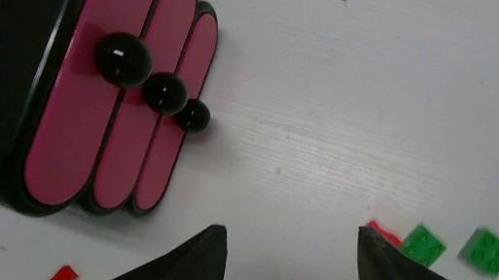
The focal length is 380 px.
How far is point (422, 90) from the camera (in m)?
0.36
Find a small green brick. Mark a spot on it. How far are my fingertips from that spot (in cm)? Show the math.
Where the fingertips would meet: pixel (290, 234), depth ≈ 14.9 cm
Small green brick: pixel (422, 248), depth ≈ 33.7 cm
Ahead = object depth - fingertip depth = 33.7 - 14.9 = 18.8 cm
Right of the fingertips ≈ 11.0 cm
Down from the fingertips ≈ 3.4 cm
Straight-line distance = sqrt(ahead^2 + right^2 + down^2) = sqrt(18.8^2 + 11.0^2 + 3.4^2) = 22.0 cm
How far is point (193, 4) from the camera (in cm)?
29.7
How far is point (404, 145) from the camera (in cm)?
35.7
